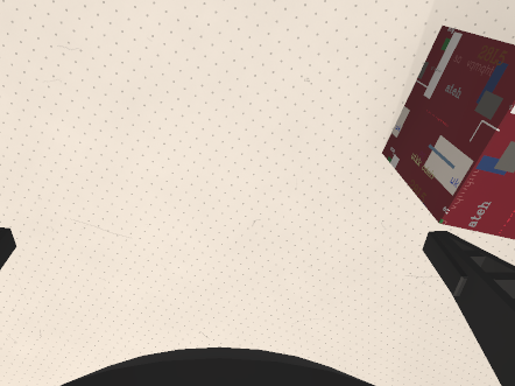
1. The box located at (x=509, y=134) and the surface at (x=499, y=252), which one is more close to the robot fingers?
the box located at (x=509, y=134)
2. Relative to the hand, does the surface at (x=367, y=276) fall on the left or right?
right
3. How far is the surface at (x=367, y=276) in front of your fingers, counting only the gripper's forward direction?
~18.3 cm
